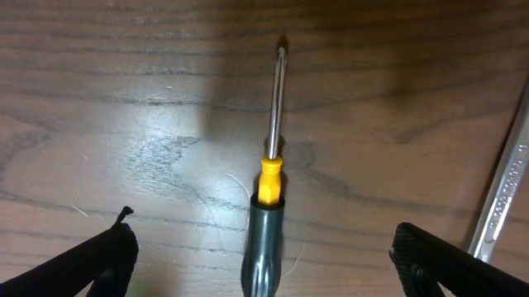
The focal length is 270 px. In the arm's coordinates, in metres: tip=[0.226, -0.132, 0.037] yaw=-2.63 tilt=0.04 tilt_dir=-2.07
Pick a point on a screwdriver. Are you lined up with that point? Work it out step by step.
Screwdriver: at (261, 261)
Where the gripper would land: (259, 186)
Error right in the picture ≈ 0.001 m
Error up in the picture ≈ -0.044 m
Picture right, in the arm's axes = (cos(yaw), sin(yaw)) = (cos(-2.63), sin(-2.63)) = (-0.872, -0.490)
Picture up, in the arm's axes = (-sin(yaw), cos(yaw)) = (0.490, -0.872)
Move = error right * picture right + error up * picture up = 0.001 * (-0.872, -0.490) + (-0.044) * (0.490, -0.872) = (-0.022, 0.038) m
Target = tip + move = (0.226, -0.132) + (-0.022, 0.038) = (0.204, -0.094) m
Length of the move = sqrt((-0.022)^2 + 0.038^2) = 0.044 m
Lined up (within 0.02 m)? 0.044 >= 0.02, so no
